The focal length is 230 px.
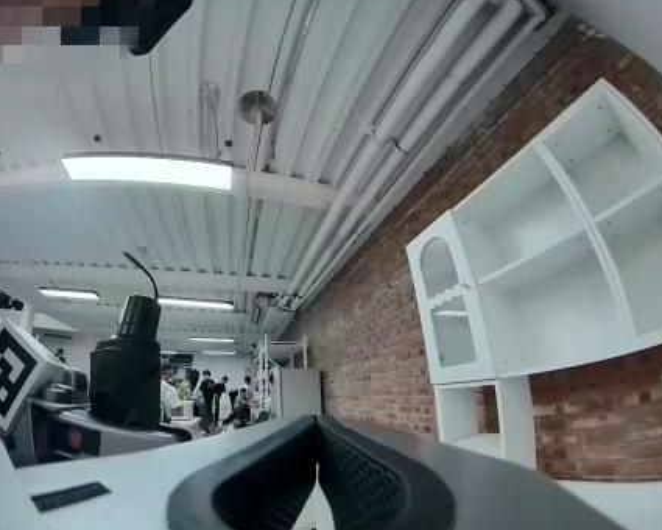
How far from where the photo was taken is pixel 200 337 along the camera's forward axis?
3738 millimetres

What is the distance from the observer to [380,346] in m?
1.677

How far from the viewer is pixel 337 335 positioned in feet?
7.899

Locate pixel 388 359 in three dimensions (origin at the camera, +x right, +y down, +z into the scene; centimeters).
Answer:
(42.2, 66.9, 157.2)

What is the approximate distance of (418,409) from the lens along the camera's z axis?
120.6cm

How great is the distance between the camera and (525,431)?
1.736ft

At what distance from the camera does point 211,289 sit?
313.0cm

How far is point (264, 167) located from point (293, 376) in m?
2.142

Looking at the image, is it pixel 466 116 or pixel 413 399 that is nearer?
pixel 466 116

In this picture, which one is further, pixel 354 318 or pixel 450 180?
pixel 354 318

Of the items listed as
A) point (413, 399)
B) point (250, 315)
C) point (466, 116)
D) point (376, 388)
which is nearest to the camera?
point (466, 116)

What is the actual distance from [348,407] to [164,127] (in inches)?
106.29

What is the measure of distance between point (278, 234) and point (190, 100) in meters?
1.525

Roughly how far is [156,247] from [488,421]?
336.3 centimetres

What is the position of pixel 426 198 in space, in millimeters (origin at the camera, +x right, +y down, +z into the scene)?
(595, -427, 1435)

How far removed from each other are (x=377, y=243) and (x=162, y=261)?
2.702m

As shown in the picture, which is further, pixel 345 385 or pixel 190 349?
pixel 190 349

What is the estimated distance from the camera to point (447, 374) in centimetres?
75.1

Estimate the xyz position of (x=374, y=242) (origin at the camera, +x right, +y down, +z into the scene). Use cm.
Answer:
(36.2, -19.2, 195.5)

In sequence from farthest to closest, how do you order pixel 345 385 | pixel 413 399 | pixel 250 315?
pixel 250 315 > pixel 345 385 > pixel 413 399

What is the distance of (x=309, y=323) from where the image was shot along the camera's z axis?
3.303m

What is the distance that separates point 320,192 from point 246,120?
2.938 feet

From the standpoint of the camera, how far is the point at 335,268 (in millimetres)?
2660
